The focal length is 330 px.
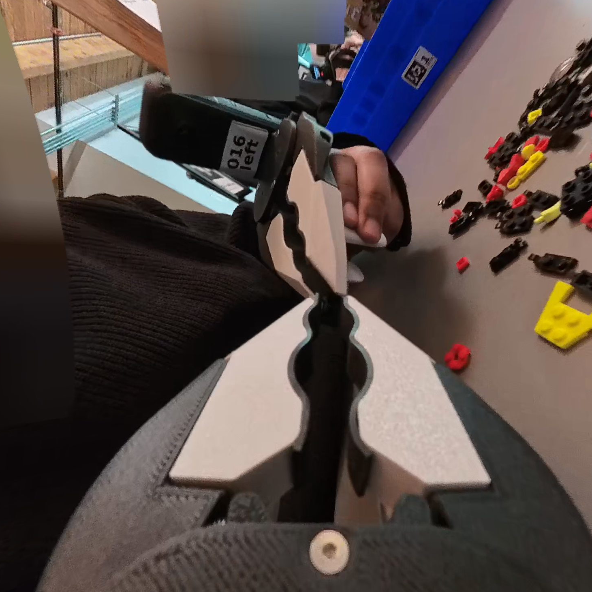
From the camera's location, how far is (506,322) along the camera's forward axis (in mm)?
157

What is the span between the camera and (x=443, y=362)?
18.7 cm

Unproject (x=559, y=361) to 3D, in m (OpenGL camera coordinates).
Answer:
(0.110, -0.027, -0.122)

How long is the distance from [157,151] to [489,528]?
0.829 feet

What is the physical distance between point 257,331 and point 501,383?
9.61 inches

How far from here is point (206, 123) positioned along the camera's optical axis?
233 mm

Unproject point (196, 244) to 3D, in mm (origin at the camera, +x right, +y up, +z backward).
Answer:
(-103, 52, -375)

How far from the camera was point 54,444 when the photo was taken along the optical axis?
221 millimetres

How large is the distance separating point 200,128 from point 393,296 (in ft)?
0.64

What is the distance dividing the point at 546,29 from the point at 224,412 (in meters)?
0.36

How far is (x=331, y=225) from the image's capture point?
0.17 m

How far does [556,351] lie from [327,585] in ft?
0.45

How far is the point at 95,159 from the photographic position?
3.81 m

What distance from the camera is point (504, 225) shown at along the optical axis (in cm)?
18.9

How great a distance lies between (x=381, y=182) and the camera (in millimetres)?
204

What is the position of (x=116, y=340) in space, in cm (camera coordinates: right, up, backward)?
(-13.5, -3.7, -26.6)

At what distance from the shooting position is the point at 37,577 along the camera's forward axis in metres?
0.19

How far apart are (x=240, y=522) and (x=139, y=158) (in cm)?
457.2
